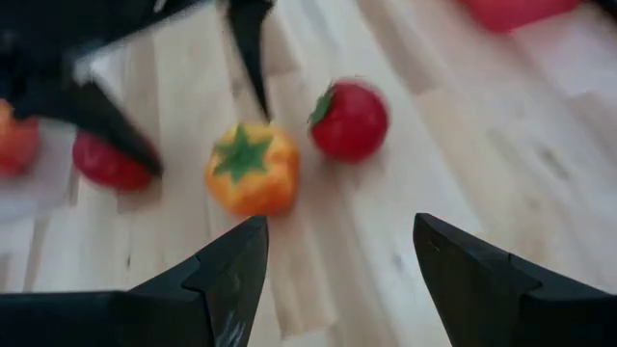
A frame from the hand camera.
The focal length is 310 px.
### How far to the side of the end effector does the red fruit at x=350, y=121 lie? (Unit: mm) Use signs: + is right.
17

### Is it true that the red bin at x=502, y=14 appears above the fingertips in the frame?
yes

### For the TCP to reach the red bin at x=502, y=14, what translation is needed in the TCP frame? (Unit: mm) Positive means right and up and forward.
(183, 101, 262)

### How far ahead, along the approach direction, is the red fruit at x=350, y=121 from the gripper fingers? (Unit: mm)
148

